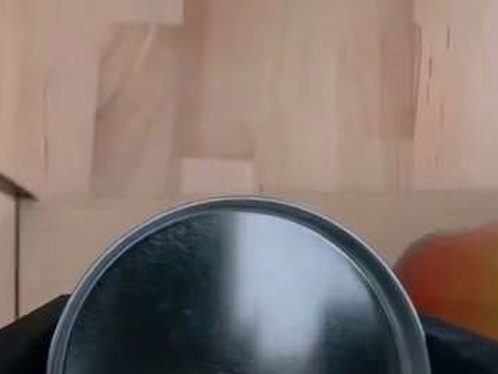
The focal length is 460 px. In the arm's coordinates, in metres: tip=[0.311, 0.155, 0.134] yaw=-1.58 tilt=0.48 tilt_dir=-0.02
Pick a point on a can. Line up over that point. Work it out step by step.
Can: pixel (239, 346)
Spot straight below the gripper: (226, 310)
Gap right in the picture ≈ 0.000 m
Gap up in the picture ≈ -0.006 m
Picture right, in the arm's axes = (cos(yaw), sin(yaw)) = (cos(-1.58), sin(-1.58)) = (-0.009, -1.000)
Picture up, in the arm's axes = (-sin(yaw), cos(yaw)) = (1.000, -0.009)
Move = gap right * picture right + gap up * picture up = 0.000 * (-0.009, -1.000) + (-0.006) * (1.000, -0.009) = (-0.006, 0.000) m
Goal = tip + move = (0.311, 0.155) + (-0.006, 0.000) = (0.305, 0.155) m
Distance to move = sqrt((-0.006)^2 + 0.000^2) = 0.006 m
Lined up before moving (within 0.02 m)? 0.006 < 0.02, so yes
